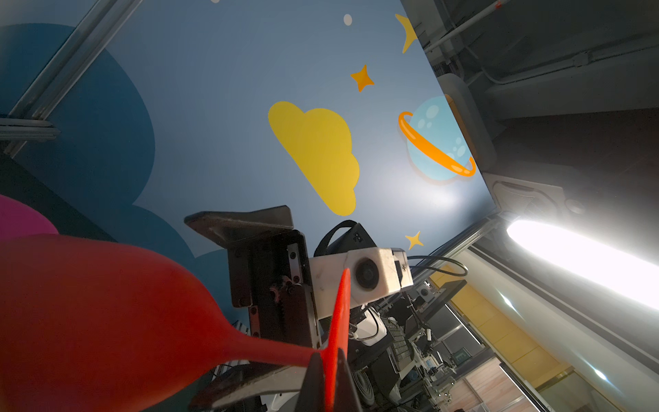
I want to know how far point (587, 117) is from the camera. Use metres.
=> 2.046m
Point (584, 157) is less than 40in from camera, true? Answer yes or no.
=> No
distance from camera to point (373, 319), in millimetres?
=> 469mm
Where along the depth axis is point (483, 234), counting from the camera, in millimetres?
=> 785mm
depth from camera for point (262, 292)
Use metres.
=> 0.204m
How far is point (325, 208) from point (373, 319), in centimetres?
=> 34.8cm
